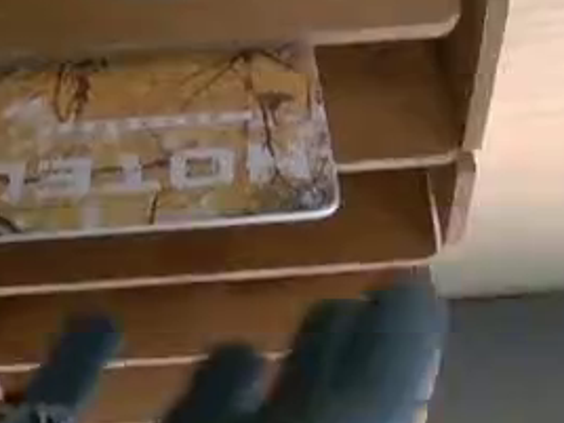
Q: Camera-to-gold card at x=144, y=144 range, in cm? Return JSON.
A: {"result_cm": 13.5}
Q: What's the straight distance from pixel x=232, y=81 over to pixel x=131, y=367, in cm? Return JSON.
A: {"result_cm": 10.0}
Q: I'd like to know the distance between pixel x=558, y=352 and the wooden card rack at x=47, y=9. Measure in cm. Return JSON.
A: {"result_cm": 40.5}
Q: Say whether the wooden card rack at x=47, y=9 is located less than 7.7 centimetres from the camera that shot this. Return JSON.
A: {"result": false}
